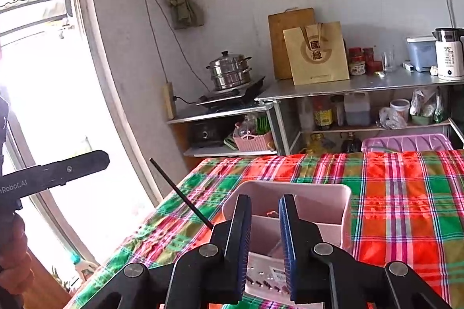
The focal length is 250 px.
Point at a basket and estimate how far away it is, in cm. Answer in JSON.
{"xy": [250, 142], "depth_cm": 137.5}
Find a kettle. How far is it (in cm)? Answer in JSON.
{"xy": [449, 47], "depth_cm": 79.1}
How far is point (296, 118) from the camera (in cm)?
152.0
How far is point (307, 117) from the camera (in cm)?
152.7
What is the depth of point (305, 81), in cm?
131.0
